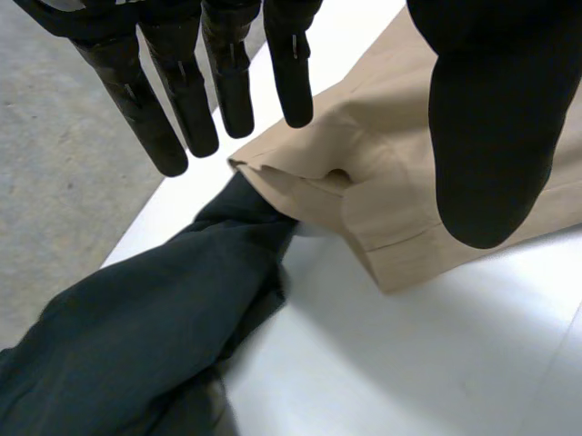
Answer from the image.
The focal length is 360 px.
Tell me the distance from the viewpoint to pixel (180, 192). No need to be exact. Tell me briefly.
Roughly 50cm from the viewpoint.
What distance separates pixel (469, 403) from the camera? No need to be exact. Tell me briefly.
15cm.
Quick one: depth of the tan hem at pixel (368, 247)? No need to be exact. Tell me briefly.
Maybe 21cm.
